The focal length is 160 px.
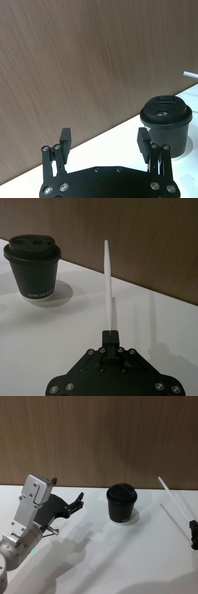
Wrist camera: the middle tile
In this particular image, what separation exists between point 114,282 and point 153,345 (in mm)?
186

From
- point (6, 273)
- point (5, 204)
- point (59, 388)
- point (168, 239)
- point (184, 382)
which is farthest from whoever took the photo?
point (5, 204)

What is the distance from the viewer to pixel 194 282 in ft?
1.191

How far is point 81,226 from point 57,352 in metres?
0.291

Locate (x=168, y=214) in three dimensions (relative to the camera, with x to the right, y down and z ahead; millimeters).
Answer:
(133, -159, 308)

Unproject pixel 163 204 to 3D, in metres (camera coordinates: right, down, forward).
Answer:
(0.121, -0.174, 0.302)

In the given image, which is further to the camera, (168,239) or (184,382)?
(168,239)

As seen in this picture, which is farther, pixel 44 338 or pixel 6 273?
pixel 6 273

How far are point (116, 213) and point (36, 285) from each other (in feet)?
0.728

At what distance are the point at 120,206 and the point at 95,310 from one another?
21.9 cm

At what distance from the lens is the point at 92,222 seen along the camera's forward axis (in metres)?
0.370

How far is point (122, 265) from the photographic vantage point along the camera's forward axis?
0.406 metres

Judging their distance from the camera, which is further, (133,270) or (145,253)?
(133,270)

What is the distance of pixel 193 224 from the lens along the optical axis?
30.2cm

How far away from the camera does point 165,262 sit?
36.3 centimetres

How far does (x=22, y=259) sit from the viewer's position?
0.239 metres

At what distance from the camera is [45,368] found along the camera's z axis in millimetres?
220

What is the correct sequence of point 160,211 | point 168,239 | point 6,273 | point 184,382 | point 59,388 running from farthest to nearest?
1. point 6,273
2. point 168,239
3. point 160,211
4. point 184,382
5. point 59,388

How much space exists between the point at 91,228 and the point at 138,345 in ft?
0.913

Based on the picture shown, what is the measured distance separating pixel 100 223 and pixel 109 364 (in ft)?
1.046

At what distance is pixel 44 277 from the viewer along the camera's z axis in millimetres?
273

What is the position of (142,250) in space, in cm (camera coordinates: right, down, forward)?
(9.8, -10.5, 36.7)

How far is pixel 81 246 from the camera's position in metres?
0.418
